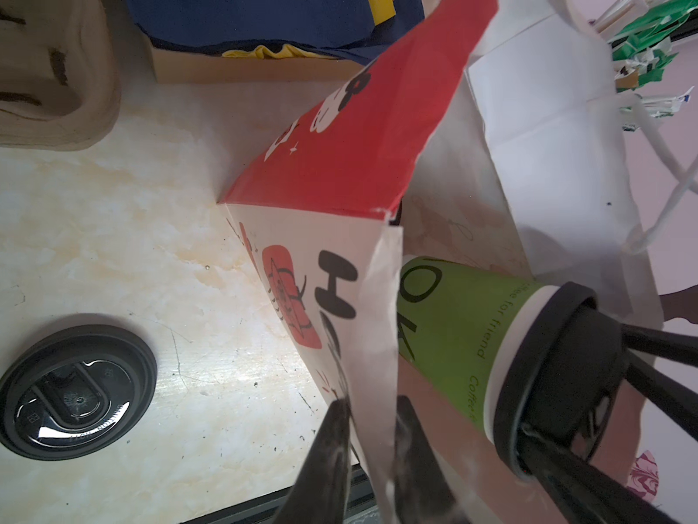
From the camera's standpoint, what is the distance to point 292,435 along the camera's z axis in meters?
0.346

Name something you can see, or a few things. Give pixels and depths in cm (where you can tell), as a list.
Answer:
- paper bag (352, 158)
- lidded cup (451, 326): 14.6 cm

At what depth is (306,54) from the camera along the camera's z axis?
24.5 centimetres

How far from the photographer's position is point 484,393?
0.125m

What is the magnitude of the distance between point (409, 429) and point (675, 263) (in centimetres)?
72.4

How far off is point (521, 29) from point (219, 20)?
0.210 meters

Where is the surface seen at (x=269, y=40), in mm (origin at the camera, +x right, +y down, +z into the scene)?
(-62, -163, 228)

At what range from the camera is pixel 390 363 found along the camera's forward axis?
0.225 feet

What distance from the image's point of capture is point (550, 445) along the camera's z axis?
0.358 ft

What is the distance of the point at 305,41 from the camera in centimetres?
24.2

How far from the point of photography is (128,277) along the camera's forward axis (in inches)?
10.04

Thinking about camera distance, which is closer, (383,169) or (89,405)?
(383,169)

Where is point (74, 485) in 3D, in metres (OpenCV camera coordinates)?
(-0.218, 0.166, 0.257)

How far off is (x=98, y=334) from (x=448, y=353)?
25.6 centimetres

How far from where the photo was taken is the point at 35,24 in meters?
0.189

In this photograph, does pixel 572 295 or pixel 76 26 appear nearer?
pixel 572 295

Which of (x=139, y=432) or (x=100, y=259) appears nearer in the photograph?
(x=100, y=259)

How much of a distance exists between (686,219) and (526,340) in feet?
2.184
